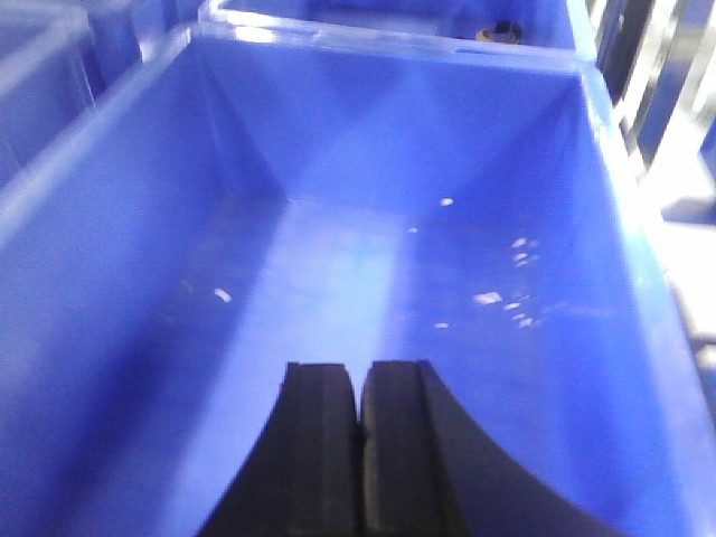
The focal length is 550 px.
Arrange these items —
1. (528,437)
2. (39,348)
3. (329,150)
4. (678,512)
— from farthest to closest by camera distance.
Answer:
(329,150), (528,437), (39,348), (678,512)

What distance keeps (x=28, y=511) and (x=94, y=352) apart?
0.322ft

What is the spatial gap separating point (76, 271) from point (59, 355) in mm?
52

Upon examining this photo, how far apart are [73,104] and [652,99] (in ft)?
2.412

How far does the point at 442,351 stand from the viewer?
439 mm

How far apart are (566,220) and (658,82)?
1.658 feet

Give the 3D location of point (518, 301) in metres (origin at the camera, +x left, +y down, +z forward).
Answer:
(-0.137, 0.043, 0.474)

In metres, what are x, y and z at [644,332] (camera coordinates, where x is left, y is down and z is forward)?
(-0.129, 0.037, 0.251)

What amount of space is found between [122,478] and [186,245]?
0.648ft

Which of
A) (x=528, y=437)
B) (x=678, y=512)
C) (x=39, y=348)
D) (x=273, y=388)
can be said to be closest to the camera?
(x=678, y=512)

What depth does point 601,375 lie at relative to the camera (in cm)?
30.4

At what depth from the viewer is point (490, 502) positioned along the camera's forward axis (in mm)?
71

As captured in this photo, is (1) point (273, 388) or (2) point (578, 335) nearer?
(2) point (578, 335)

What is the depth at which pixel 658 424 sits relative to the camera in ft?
0.751

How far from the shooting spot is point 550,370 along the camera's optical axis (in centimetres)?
41.5

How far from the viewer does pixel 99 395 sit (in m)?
0.383

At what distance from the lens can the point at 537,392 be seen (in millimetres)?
413

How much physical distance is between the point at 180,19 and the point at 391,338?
1.400 ft

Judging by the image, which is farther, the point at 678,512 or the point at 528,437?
the point at 528,437

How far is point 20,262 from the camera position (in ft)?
0.980

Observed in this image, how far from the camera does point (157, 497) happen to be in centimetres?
35.9

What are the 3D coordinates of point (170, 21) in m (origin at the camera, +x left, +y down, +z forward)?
(0.198, -0.243, 0.593)

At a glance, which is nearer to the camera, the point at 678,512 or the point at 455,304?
the point at 678,512
